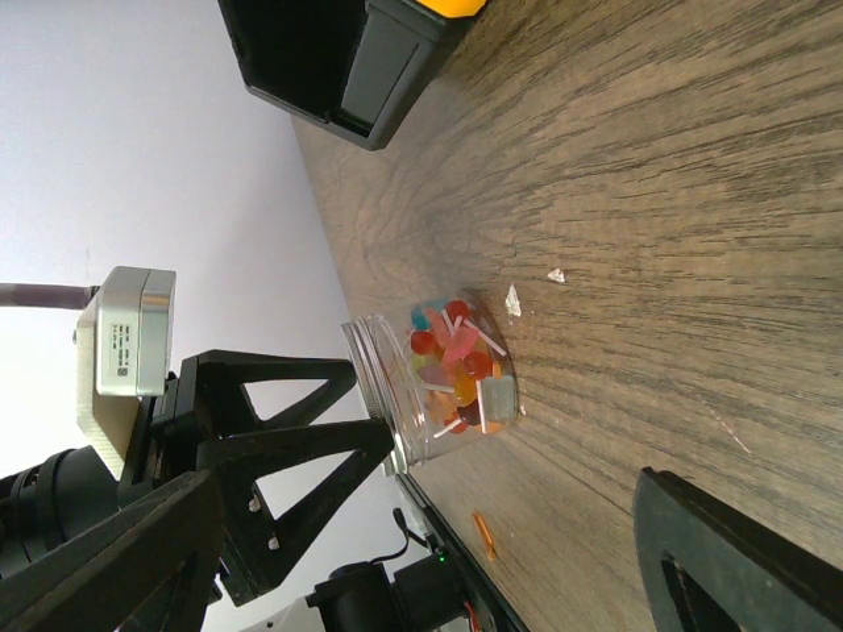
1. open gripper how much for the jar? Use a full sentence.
The jar has a width of 2.8 in.
